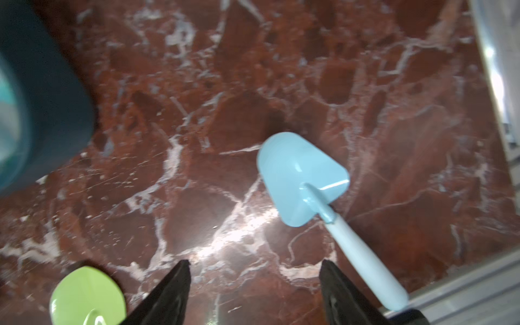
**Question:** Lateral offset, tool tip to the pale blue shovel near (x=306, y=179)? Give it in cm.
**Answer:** right by 4.7 centimetres

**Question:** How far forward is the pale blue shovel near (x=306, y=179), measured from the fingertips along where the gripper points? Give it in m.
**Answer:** 0.085 metres

